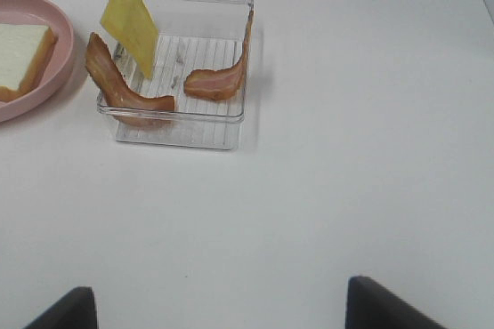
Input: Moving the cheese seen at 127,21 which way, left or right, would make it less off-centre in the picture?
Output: Right
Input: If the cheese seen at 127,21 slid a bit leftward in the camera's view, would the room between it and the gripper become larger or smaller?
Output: Larger
